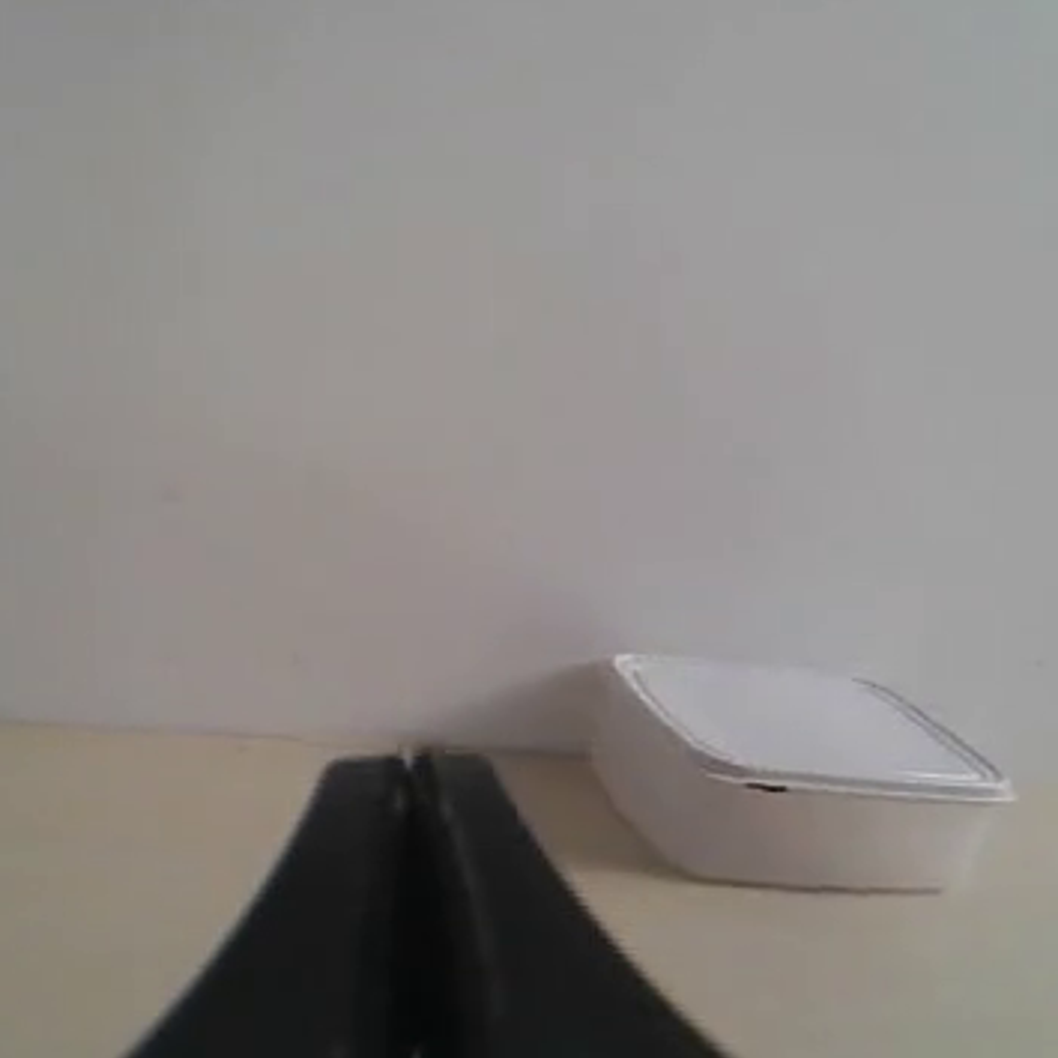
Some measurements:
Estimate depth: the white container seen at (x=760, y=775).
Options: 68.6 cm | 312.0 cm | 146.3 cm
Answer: 68.6 cm
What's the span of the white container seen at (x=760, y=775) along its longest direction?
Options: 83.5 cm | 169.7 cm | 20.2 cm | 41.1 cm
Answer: 20.2 cm
